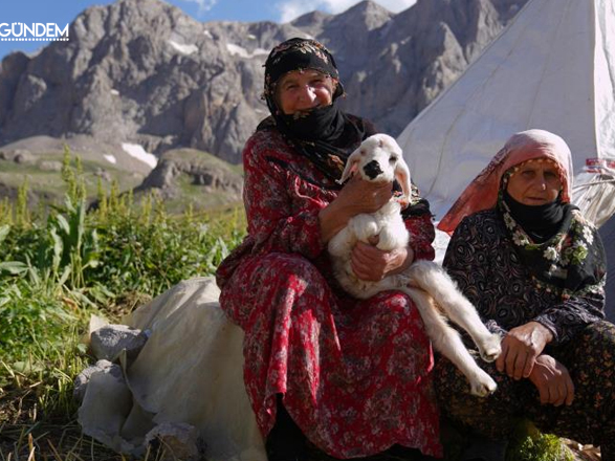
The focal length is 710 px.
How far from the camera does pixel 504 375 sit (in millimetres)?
2244

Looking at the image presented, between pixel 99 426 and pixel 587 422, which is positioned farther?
pixel 99 426

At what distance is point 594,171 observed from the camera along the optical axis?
13.2ft

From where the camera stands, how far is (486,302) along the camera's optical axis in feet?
8.01

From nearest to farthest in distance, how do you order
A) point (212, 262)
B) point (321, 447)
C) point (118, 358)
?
point (321, 447) < point (118, 358) < point (212, 262)

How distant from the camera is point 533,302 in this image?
242cm

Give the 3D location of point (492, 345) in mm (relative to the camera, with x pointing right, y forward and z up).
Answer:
(580, 2215, -359)

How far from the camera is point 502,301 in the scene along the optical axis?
8.00 feet

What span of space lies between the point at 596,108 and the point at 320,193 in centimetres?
243

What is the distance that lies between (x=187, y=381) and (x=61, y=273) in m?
1.98

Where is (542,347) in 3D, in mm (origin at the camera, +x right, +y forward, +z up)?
(731, 2205, -364)

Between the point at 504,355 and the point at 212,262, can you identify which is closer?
the point at 504,355

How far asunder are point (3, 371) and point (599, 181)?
126 inches

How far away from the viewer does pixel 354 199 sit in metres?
2.34

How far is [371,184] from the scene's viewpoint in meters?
2.32

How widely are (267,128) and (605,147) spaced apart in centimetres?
237

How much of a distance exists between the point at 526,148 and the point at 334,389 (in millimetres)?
1063

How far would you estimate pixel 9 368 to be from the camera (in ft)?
10.4

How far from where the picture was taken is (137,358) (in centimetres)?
315

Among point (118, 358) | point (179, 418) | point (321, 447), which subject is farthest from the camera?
point (118, 358)

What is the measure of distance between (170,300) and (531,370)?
1.87 metres

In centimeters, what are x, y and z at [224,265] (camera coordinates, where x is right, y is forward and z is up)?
(-30, 262, -13)

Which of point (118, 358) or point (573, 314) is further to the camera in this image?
point (118, 358)
